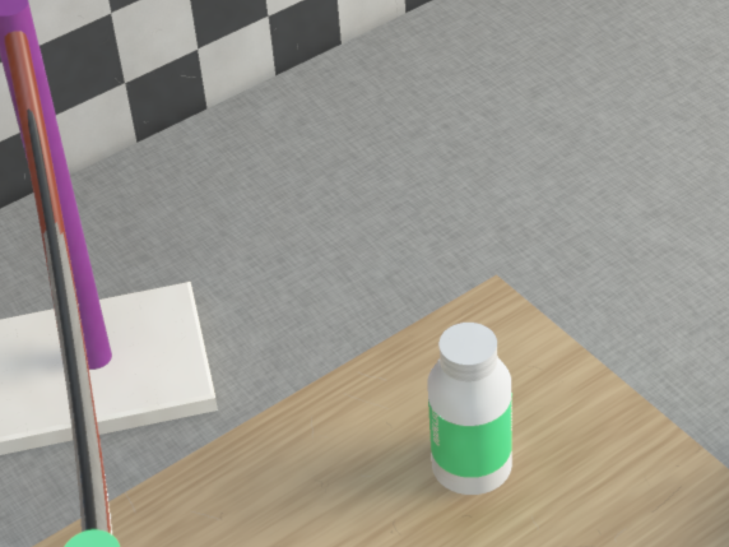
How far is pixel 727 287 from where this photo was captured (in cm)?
106.7

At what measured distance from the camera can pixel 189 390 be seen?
1.013 meters

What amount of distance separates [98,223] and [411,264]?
209 millimetres

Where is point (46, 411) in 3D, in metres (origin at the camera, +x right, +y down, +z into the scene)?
(-0.183, 0.079, 1.008)

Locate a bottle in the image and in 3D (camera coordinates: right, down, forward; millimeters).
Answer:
[469,412], at (55, 72, 918)

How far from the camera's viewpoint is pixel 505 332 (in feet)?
3.450

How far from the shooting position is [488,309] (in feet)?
3.497

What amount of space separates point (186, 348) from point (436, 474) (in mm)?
172

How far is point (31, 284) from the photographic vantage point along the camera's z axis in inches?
43.55

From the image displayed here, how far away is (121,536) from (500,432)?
0.704ft

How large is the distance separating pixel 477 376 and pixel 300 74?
0.399 meters

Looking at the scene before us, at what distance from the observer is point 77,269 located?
97.3cm

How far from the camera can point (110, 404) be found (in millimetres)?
1009

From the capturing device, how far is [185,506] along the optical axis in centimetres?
97.2

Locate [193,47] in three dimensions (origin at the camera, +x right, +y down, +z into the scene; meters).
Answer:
(-0.117, -0.154, 1.196)
